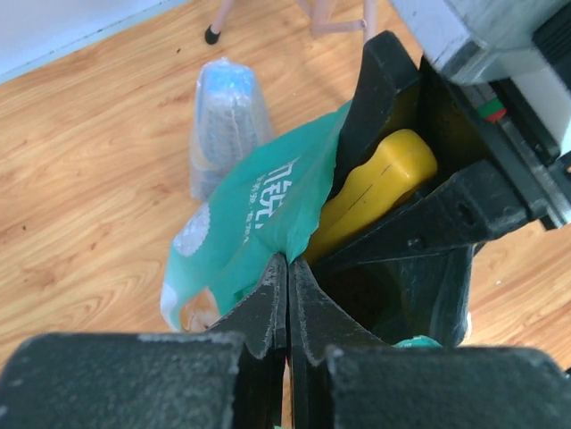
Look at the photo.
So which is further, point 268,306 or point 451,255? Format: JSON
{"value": "point 451,255"}

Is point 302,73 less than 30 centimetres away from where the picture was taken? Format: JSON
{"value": false}

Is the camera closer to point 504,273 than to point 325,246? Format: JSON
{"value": false}

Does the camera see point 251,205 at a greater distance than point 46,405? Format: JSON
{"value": true}

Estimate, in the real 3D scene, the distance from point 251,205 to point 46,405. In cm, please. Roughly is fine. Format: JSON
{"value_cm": 18}

